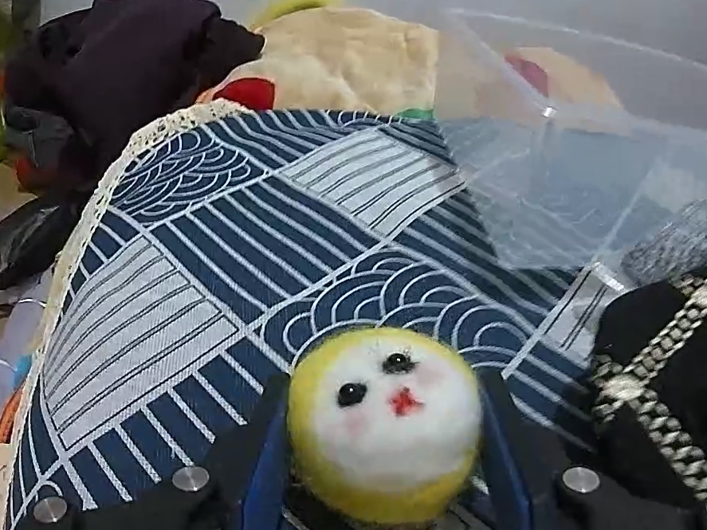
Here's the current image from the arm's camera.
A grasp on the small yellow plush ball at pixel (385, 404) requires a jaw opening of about 1.7 inches.
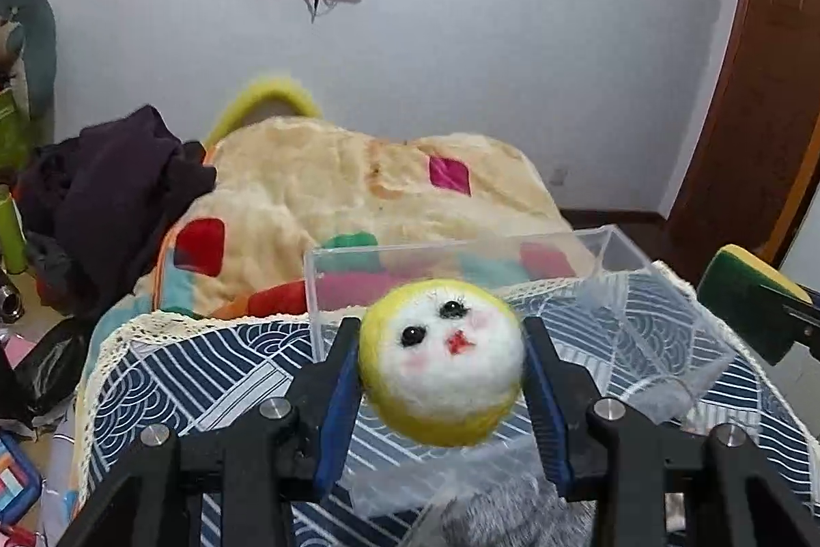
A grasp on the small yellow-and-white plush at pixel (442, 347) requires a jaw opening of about 1.6 inches.
